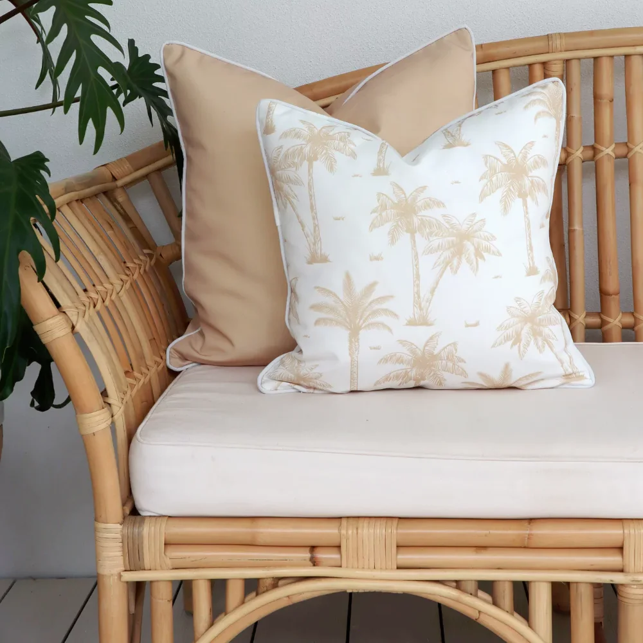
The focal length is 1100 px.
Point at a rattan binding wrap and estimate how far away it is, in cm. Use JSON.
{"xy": [368, 543], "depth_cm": 160.2}
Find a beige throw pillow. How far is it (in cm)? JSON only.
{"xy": [244, 190], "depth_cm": 189.1}
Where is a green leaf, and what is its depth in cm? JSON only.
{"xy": [151, 94], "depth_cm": 201.0}
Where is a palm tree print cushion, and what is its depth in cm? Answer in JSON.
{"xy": [419, 251], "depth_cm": 169.2}
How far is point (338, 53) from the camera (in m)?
2.254
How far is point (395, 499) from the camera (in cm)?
160.2
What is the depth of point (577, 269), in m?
2.138
